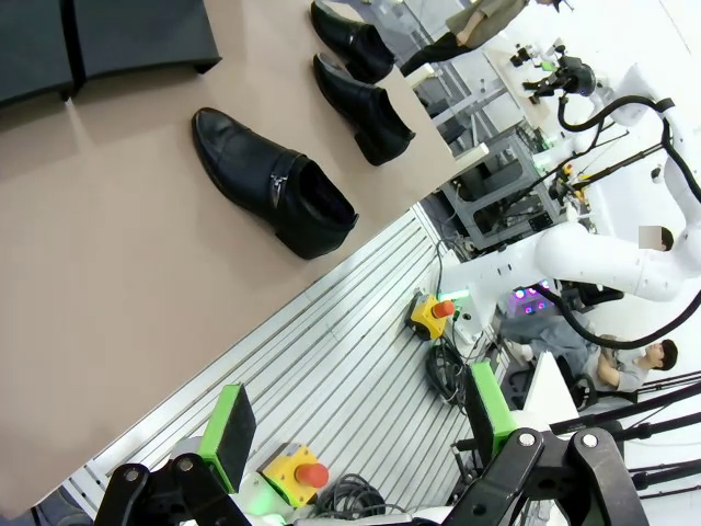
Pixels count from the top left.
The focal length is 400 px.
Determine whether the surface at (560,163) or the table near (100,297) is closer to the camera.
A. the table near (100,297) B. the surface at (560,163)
A
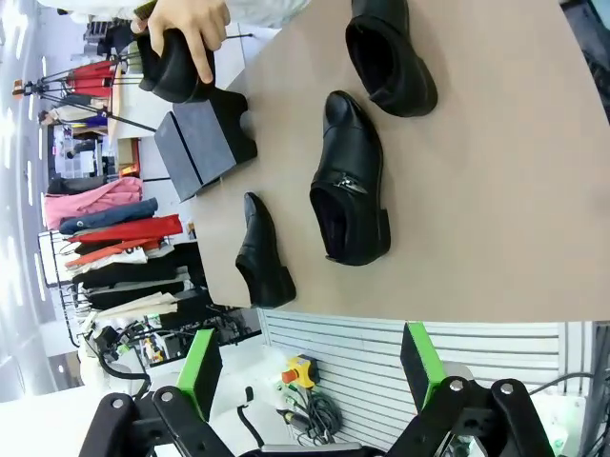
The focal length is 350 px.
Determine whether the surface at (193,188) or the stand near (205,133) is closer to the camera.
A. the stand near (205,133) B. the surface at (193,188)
A
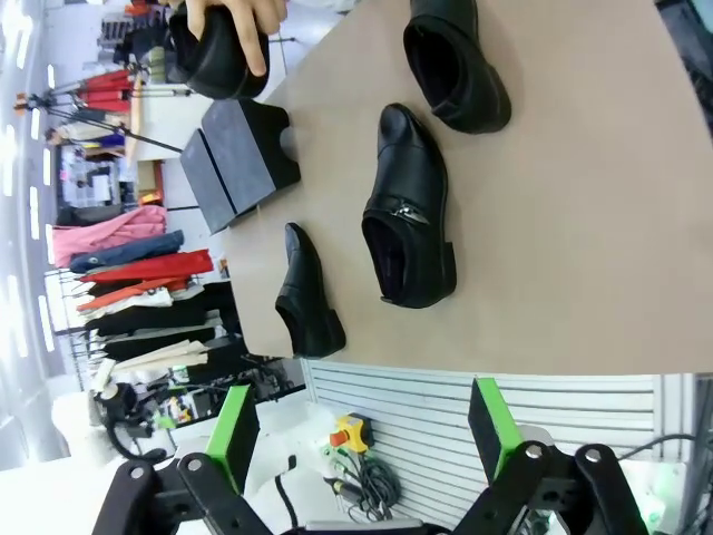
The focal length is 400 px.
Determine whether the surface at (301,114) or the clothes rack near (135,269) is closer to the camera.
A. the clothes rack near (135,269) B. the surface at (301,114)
B
